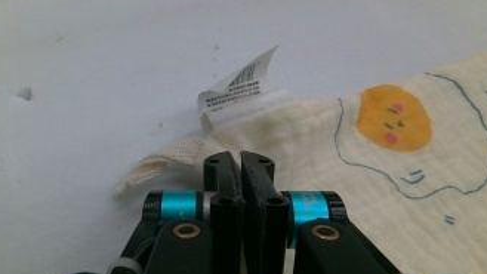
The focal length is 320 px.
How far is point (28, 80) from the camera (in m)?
0.132
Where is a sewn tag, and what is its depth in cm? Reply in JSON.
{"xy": [240, 95], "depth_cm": 11.1}
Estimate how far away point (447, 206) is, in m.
0.125
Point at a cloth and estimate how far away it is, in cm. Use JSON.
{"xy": [407, 145], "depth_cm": 13.7}
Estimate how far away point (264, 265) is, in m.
0.077
